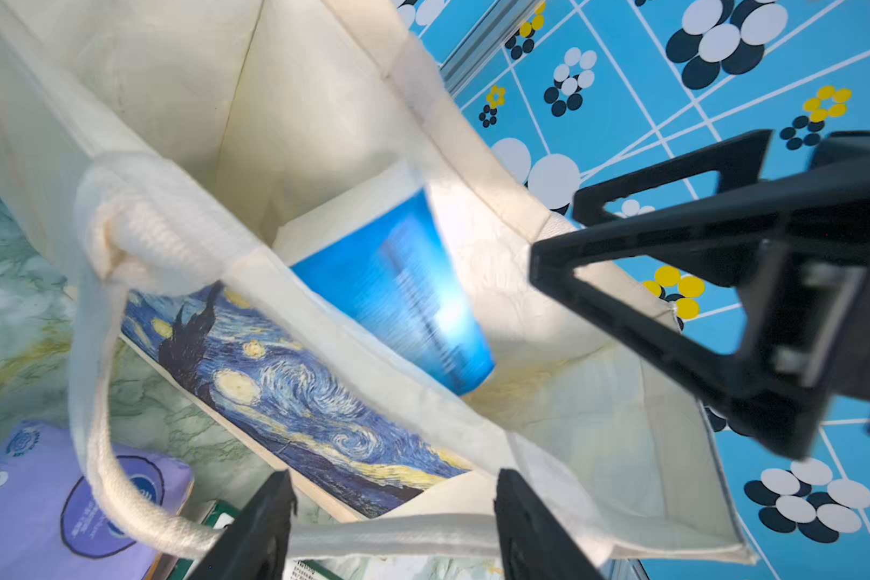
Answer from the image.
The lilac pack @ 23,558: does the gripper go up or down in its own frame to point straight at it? Down.
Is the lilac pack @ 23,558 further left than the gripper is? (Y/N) Y.
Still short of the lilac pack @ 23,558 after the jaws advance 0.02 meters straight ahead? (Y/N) Y.
